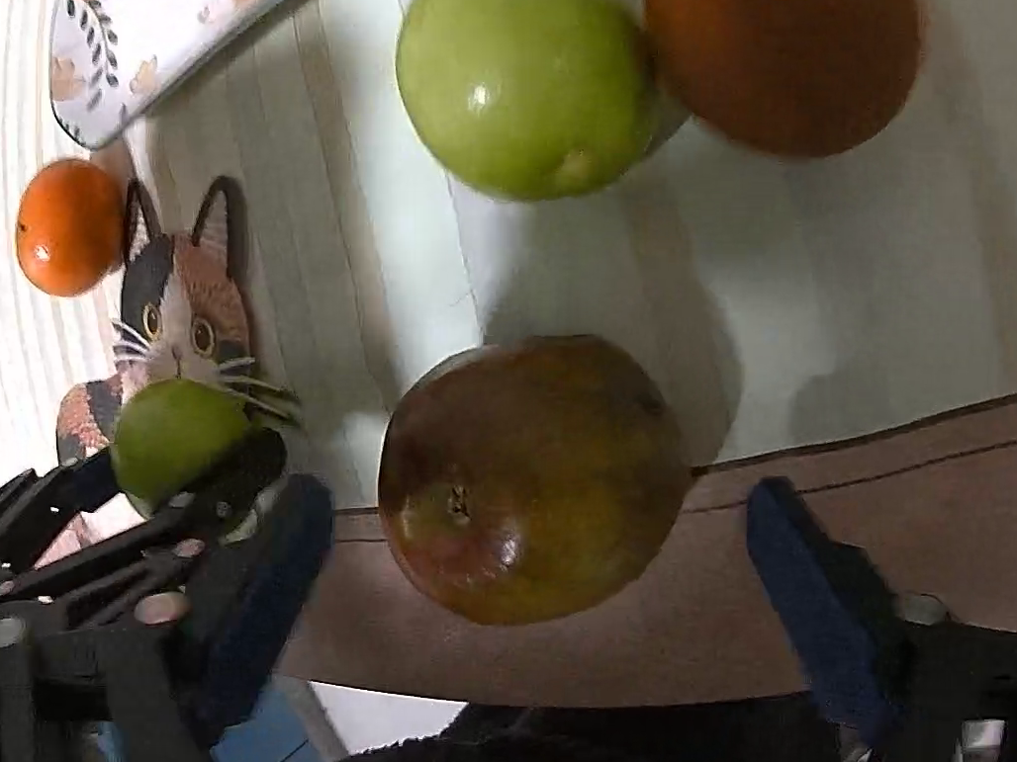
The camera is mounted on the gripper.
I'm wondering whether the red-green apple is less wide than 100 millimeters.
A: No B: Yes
B
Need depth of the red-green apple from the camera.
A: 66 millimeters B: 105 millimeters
B
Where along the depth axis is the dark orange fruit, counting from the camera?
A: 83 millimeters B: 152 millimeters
A
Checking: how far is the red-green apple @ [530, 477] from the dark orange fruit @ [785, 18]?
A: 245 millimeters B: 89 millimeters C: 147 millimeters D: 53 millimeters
B
